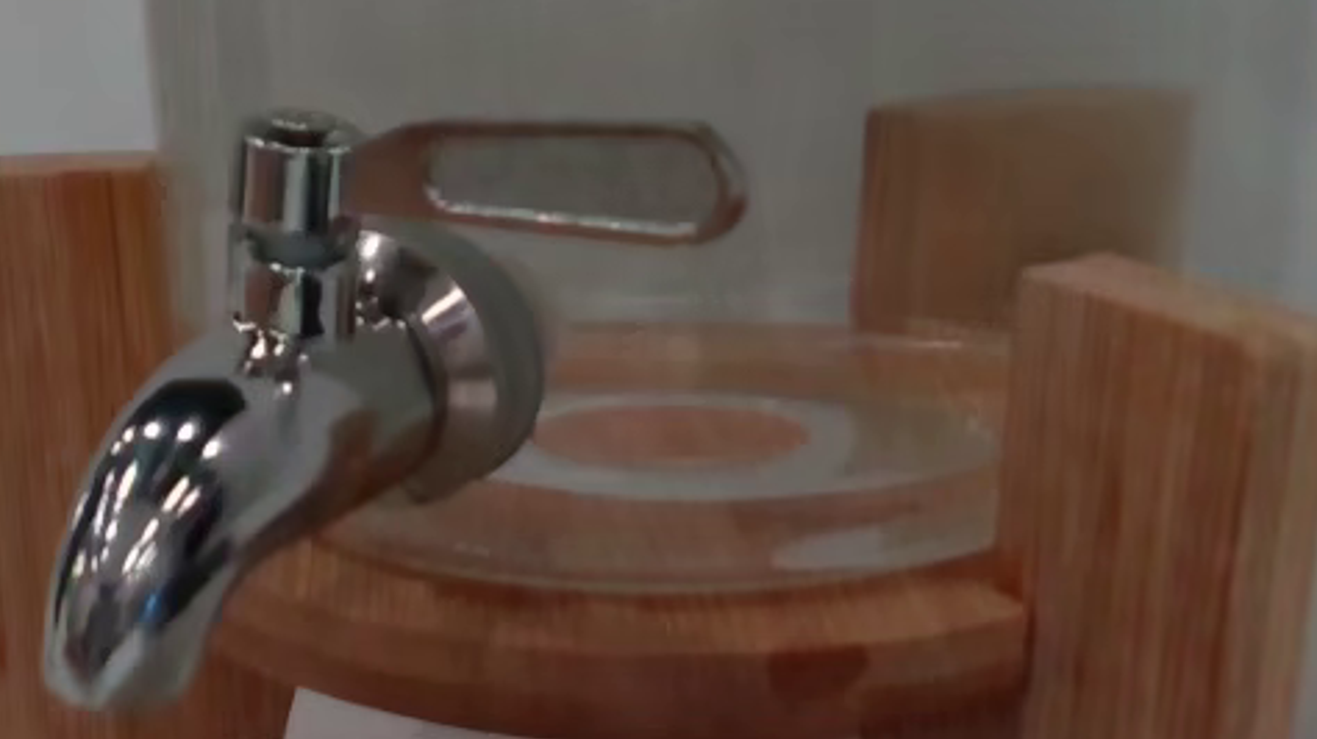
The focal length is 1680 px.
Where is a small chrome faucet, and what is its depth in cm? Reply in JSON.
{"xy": [376, 368], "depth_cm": 18.0}
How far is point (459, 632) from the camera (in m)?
0.195
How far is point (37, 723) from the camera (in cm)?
26.0
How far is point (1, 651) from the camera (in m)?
0.258
